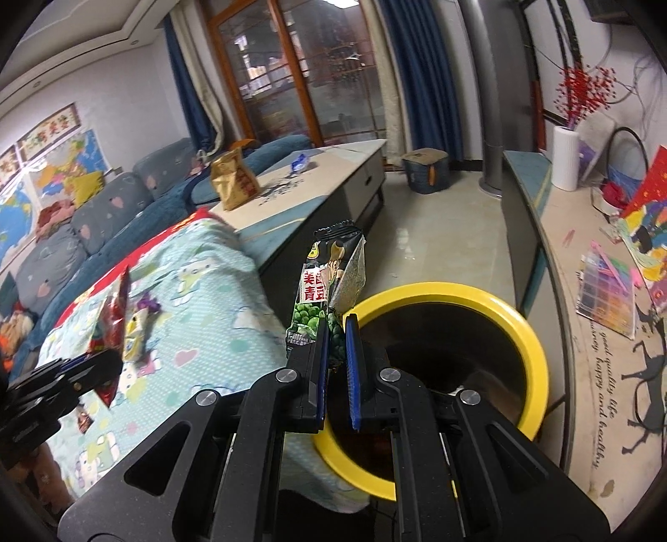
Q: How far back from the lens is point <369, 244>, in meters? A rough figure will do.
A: Roughly 1.32 meters.
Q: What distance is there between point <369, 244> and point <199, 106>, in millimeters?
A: Somewhere around 2334 millimeters.
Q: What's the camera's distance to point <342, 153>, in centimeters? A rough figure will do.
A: About 131 centimeters from the camera.
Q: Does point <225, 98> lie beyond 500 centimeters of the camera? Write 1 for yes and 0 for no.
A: 0
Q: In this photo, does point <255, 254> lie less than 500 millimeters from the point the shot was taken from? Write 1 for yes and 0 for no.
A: 0
